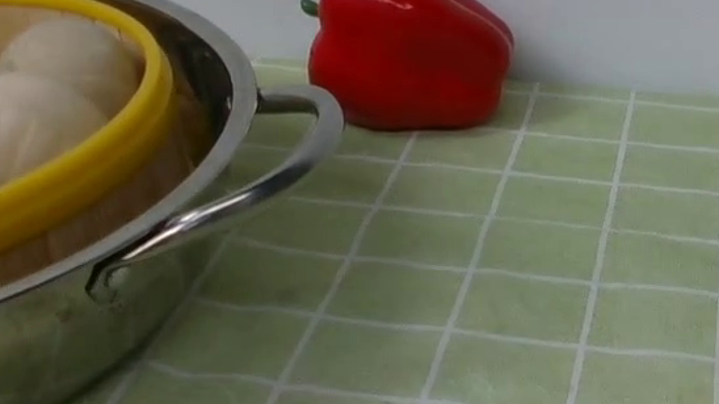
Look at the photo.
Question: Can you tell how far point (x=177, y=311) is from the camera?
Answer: 16.0 in

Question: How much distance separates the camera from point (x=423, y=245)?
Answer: 17.0 in

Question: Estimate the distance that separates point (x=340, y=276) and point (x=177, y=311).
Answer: 2.2 in

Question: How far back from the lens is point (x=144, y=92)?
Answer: 14.7 in

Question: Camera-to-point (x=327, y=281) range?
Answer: 16.4 in

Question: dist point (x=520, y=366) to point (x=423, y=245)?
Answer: 3.0 in

